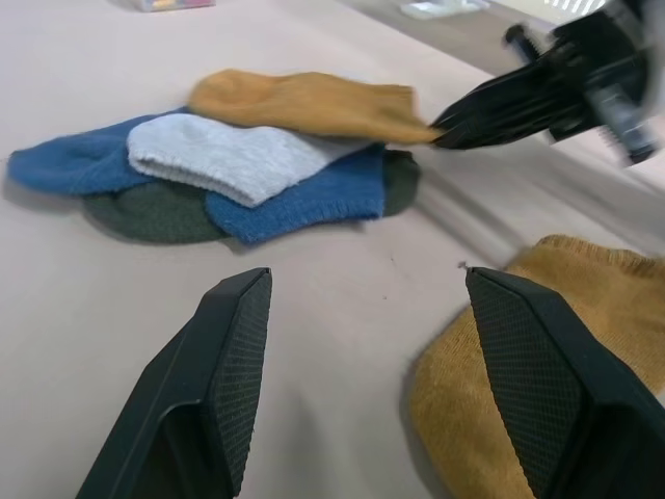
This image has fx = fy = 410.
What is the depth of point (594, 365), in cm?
6.2
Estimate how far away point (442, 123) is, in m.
0.236
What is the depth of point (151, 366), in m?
0.067
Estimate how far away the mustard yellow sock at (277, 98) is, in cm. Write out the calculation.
Actual span ≈ 15.2 cm
Opposite edges: (193, 89), (416, 114)
Span in pixels = sqrt((416 - 193)^2 + (114 - 89)^2) = 224 px
Depth = focal length * actual span / span in pixels = 410 * 15.2 / 224 = 27.8 cm
